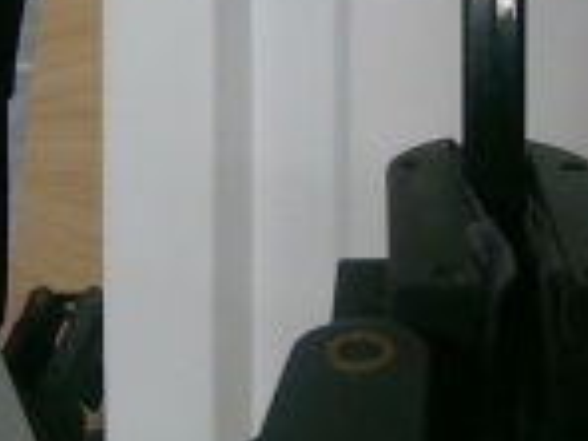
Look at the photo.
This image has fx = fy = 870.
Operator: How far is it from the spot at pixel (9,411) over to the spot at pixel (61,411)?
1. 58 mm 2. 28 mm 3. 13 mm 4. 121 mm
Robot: 1.
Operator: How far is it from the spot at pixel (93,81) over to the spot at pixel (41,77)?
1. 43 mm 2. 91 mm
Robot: 1.
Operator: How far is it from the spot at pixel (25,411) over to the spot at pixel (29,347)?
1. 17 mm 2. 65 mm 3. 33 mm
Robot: 2.
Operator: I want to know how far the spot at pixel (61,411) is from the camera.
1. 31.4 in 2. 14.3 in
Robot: 2.
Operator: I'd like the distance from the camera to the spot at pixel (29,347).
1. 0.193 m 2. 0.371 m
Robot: 2.
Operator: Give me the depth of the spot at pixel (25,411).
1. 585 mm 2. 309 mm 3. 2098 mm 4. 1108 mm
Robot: 2.
